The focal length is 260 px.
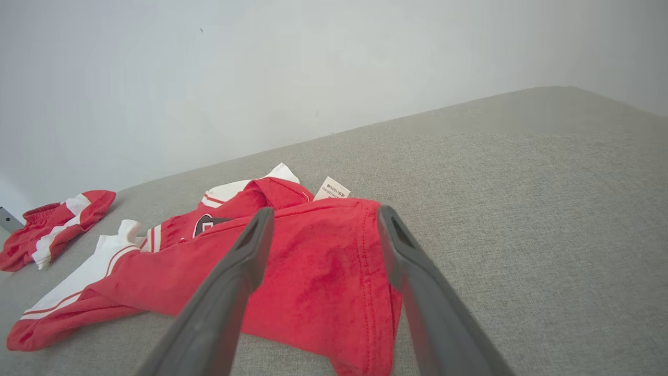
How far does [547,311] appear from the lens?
0.158m

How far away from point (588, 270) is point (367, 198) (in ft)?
0.609

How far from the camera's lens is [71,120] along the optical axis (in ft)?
2.249

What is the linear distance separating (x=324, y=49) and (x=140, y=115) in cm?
52.1

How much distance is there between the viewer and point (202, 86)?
617 mm

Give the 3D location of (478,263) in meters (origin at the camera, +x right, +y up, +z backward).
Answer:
(0.110, -0.043, -0.192)

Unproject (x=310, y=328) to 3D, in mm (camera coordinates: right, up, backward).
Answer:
(-16, -83, -172)

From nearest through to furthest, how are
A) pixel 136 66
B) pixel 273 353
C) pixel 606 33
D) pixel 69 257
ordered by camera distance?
pixel 273 353 → pixel 69 257 → pixel 606 33 → pixel 136 66

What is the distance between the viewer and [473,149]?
0.299m

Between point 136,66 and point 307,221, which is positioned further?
point 136,66

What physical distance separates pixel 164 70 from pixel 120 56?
10.8 centimetres

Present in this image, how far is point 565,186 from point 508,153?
6.9 centimetres

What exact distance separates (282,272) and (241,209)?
0.087 m

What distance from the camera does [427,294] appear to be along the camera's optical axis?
0.068 m

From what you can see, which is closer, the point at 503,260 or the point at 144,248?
the point at 503,260

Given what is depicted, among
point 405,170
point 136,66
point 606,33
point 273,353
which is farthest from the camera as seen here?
point 136,66

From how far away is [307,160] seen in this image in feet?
1.307

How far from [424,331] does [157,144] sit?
86.1 centimetres

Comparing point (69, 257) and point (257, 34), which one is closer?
point (69, 257)

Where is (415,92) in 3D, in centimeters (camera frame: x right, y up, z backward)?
(19.0, 26.6, -59.1)

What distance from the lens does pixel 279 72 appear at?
0.587 m

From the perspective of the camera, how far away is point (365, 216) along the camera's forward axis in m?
0.186

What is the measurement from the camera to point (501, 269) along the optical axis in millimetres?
184
